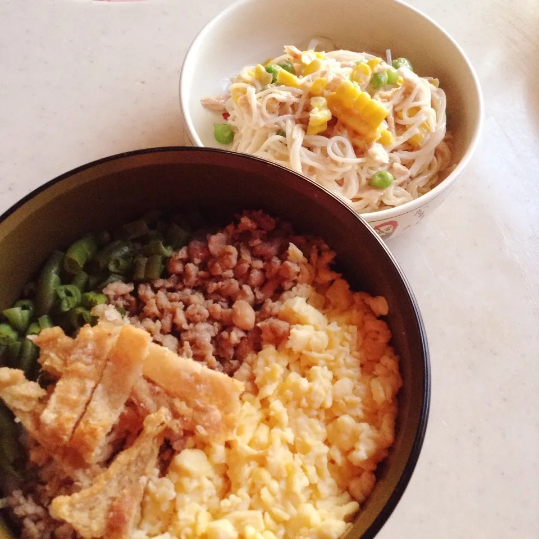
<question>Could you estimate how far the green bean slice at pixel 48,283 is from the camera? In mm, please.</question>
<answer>266 mm</answer>
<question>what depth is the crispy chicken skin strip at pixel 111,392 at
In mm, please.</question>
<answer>239 mm</answer>
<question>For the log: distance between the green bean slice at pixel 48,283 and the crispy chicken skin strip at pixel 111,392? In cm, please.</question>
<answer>5 cm</answer>
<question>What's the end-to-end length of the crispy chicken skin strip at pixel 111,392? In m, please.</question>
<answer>0.04 m</answer>
